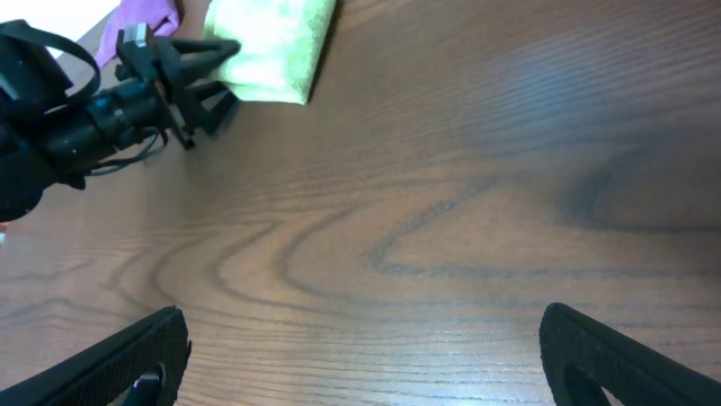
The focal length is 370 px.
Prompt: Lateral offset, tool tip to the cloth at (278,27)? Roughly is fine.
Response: 8 cm to the left.

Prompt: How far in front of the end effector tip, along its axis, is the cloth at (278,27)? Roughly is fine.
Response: Roughly 32 cm.

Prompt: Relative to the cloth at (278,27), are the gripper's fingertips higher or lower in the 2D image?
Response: Lower.

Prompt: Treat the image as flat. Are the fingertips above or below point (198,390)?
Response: Above.

